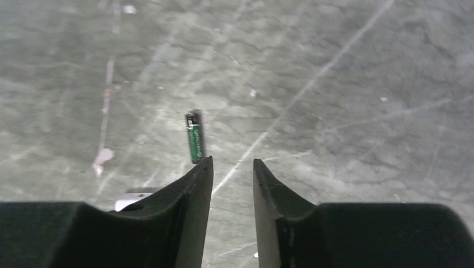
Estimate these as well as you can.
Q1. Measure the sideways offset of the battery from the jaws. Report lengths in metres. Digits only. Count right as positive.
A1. -0.033

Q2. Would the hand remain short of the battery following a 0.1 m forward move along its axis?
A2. No

